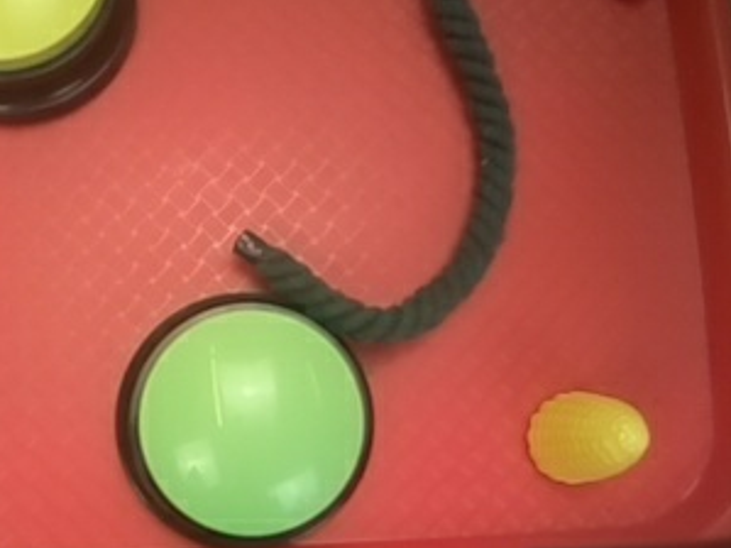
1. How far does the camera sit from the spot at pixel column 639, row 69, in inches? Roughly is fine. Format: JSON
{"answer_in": 13}
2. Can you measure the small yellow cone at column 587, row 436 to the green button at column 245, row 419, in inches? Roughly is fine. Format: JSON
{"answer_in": 5}
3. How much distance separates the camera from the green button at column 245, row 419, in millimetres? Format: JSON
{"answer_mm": 245}
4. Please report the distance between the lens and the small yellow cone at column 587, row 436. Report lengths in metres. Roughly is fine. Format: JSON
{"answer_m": 0.28}
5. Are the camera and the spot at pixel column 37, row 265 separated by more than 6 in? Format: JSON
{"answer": true}
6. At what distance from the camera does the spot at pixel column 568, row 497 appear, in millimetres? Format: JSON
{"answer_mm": 299}
